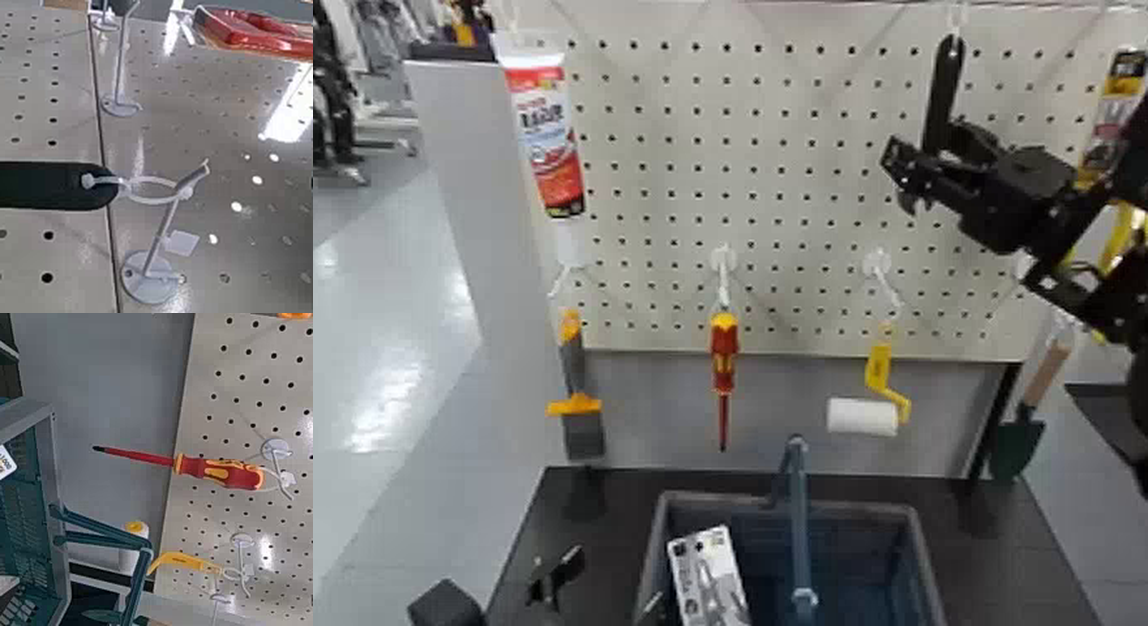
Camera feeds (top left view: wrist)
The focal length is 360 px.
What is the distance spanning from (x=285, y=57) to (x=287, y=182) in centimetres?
10.3

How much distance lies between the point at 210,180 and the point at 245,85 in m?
0.18

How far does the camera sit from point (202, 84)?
0.41 meters

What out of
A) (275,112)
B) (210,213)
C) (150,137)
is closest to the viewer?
(210,213)

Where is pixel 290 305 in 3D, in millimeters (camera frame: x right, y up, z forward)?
(81, -92, 234)

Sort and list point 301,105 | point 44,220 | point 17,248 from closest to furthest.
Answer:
1. point 17,248
2. point 44,220
3. point 301,105

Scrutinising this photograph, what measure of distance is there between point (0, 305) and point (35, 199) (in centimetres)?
8.8

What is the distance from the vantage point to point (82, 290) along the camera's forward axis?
200mm

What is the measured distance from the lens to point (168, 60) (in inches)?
17.01

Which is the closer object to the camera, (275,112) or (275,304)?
(275,304)

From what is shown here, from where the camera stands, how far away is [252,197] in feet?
0.97

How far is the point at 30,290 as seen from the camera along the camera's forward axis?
0.628 ft

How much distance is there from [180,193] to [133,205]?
108mm

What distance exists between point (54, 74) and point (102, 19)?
6.24 inches

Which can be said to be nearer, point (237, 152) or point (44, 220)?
point (44, 220)

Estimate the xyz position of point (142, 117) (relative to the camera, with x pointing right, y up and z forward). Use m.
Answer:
(-0.014, 0.036, 0.335)

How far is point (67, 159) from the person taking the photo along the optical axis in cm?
27.1

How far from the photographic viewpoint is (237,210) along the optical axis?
0.28 m

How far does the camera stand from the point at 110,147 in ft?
0.97

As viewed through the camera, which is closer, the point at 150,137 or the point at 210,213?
the point at 210,213

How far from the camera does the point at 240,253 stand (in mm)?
252

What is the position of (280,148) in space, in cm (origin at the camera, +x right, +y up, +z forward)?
(11.4, 0.7, 35.5)

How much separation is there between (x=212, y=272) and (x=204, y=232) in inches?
1.20
